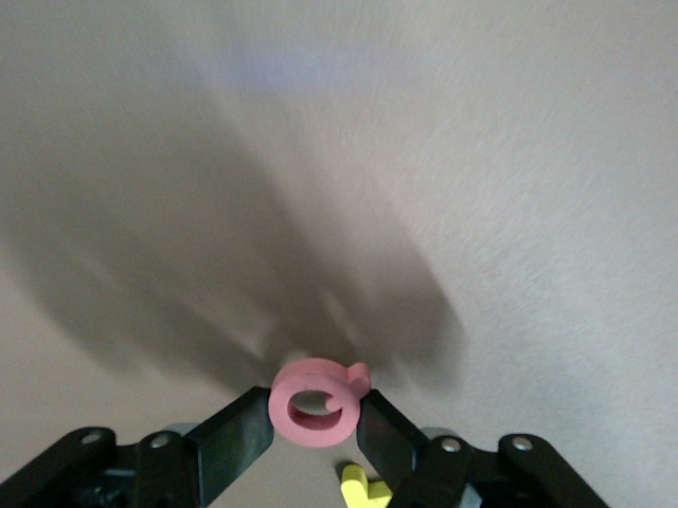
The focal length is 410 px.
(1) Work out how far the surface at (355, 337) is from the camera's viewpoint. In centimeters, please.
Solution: 14.9 cm
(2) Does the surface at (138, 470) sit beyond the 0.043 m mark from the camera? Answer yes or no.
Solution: yes
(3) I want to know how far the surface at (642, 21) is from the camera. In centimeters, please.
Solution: 11.1 cm
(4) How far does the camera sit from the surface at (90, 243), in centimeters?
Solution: 14.4 cm
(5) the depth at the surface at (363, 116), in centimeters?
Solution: 12.4 cm
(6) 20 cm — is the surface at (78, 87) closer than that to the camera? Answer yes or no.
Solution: yes
